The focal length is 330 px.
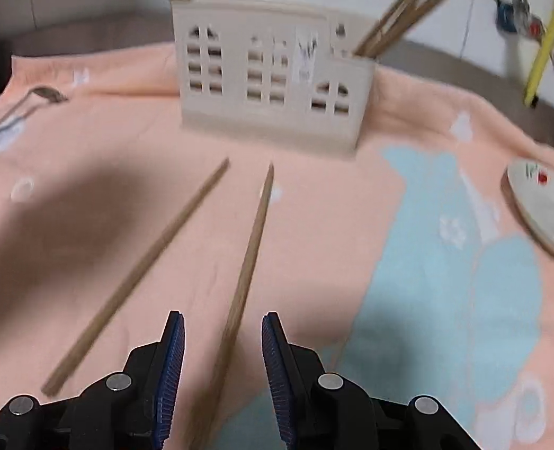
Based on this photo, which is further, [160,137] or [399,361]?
[160,137]

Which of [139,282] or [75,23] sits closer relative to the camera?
[139,282]

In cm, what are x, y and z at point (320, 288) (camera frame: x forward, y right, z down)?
(21.3, 2.9, 4.1)

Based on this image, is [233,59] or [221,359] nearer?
[221,359]

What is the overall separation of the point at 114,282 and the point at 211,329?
73mm

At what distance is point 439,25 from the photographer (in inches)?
12.91

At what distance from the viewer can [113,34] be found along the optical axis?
1.189 ft

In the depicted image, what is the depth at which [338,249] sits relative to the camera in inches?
9.40

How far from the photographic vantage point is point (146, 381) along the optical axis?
0.235 ft

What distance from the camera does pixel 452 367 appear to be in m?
0.179

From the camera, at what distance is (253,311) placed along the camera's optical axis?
194 mm

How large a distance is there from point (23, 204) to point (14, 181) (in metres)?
0.045

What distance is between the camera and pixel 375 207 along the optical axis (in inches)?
11.03

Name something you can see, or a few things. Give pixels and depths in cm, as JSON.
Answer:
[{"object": "peach towel", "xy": [327, 208], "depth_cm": 27.0}, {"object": "cream utensil holder", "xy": [268, 75], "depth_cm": 27.7}, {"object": "metal spoon", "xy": [48, 93], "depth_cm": 35.0}]

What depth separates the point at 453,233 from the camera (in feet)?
0.890

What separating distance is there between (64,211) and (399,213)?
29.1cm

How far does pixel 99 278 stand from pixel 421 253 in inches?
9.57

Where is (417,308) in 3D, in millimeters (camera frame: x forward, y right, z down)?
(210, 101, 56)
